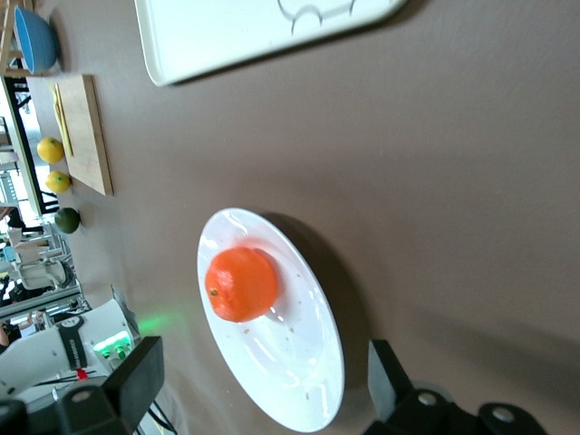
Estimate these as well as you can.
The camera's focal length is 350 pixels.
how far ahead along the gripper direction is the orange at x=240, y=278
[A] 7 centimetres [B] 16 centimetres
B

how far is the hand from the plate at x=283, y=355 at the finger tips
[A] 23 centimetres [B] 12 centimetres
A

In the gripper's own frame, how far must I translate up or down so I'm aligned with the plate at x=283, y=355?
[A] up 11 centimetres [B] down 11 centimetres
B

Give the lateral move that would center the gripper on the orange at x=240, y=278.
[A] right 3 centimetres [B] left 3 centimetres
B

